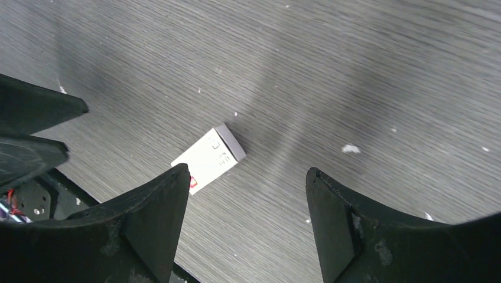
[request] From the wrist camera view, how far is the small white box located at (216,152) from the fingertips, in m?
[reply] About 0.043 m straight-line.
